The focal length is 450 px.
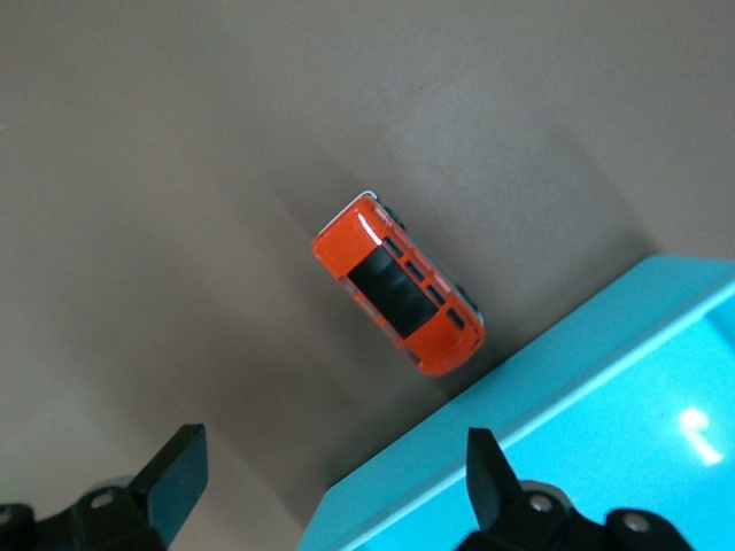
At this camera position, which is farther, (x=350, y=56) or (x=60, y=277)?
(x=60, y=277)

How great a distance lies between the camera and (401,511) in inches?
8.42

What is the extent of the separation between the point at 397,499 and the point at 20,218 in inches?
13.28

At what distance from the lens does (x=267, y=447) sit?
0.34 m

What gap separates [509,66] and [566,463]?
27.0 centimetres

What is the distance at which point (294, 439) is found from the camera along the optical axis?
1.106ft

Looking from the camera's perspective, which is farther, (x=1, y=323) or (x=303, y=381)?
(x=1, y=323)

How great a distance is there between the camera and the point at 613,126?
27.2 cm

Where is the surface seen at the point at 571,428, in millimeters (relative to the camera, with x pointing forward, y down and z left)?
(306, 105, -139)

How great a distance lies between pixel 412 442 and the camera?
29.2 cm

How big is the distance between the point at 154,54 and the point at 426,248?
0.23m

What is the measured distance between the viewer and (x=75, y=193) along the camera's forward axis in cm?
32.3

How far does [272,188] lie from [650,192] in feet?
0.80

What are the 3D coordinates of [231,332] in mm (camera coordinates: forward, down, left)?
(328, 41, 103)

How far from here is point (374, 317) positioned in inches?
10.31

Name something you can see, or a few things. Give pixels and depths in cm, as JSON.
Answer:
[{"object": "bus", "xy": [396, 287], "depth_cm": 25.4}]

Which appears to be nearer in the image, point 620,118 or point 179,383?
point 620,118

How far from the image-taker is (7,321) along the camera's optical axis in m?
0.35
